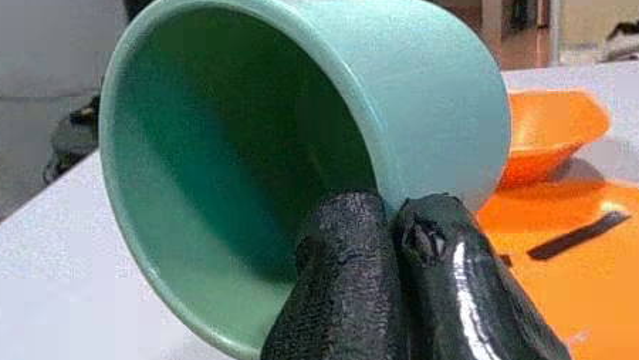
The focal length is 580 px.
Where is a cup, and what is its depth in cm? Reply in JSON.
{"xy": [254, 104], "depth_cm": 16.2}
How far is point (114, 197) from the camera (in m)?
0.136
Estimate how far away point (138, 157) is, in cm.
13.9
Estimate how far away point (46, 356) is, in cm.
37.7
